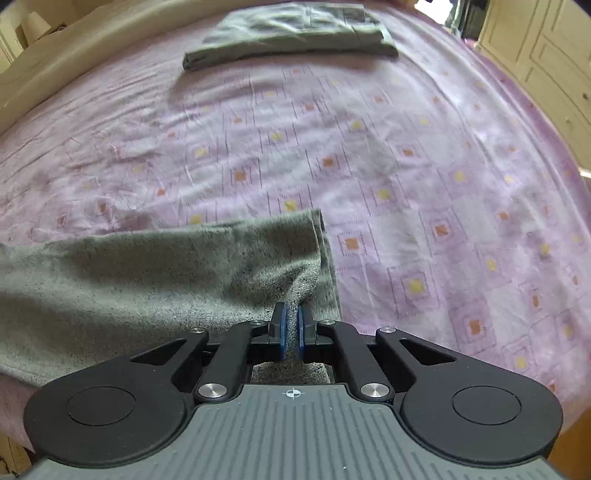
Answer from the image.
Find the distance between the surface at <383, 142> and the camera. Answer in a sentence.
It's roughly 25.8 cm from the lens.
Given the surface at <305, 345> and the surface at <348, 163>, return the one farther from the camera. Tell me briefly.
Farther: the surface at <348, 163>
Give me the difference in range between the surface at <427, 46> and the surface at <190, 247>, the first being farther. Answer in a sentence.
The gap is 19.0 cm.
